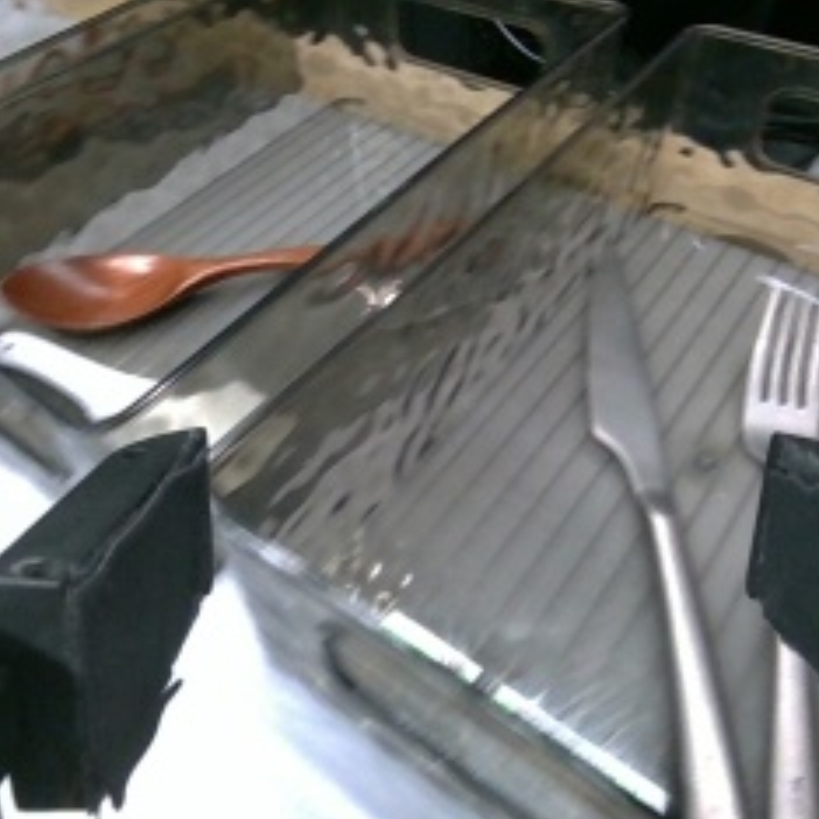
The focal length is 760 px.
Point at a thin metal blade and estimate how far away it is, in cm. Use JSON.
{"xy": [621, 390], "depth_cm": 25.6}
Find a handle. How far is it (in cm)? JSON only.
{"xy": [708, 761], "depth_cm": 17.9}
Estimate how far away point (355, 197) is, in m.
0.339
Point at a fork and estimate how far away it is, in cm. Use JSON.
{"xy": [785, 376], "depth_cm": 26.0}
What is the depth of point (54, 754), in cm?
6.5
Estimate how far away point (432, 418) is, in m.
0.238
